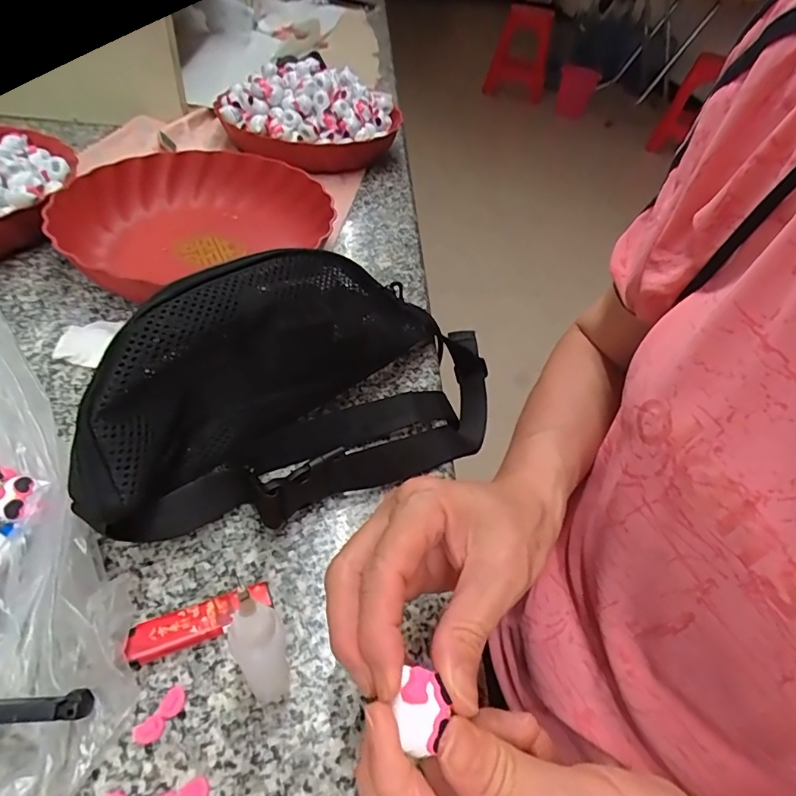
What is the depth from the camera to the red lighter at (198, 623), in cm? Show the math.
Edge pixels: (124, 651), (270, 596)
Real size parallel to the image plane ≈ 8.0 cm
Size in the image = √((270 - 124)² + (651 - 596)²) = 156 px
Focal length ≈ 500 px
Distance from the camera = focal length · real size / size in the image = 500 · 8.0 / 156 = 25.6 cm
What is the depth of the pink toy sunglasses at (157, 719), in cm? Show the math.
Edge pixels: (184, 689), (135, 743)
Real size parallel to the image plane ≈ 3.4 cm
Size in the image = √((184 - 135)² + (743 - 689)²) = 73 px
Distance from the camera = focal length · real size / size in the image = 500 · 3.4 / 73 = 23.3 cm
